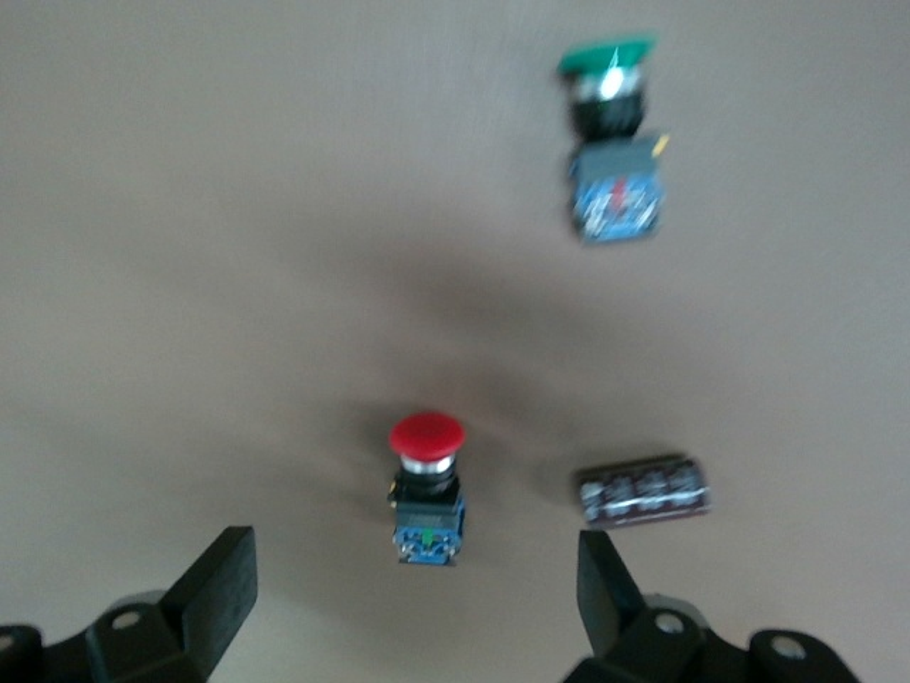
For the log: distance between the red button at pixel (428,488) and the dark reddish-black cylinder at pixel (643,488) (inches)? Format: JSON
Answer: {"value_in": 4.3}
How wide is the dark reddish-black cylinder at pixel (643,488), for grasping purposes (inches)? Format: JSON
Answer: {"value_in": 1.2}
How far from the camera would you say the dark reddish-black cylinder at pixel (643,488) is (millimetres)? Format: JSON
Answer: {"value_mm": 280}
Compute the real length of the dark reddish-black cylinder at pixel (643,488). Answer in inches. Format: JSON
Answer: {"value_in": 2.5}
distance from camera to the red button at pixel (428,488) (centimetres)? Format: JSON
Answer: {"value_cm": 28.1}
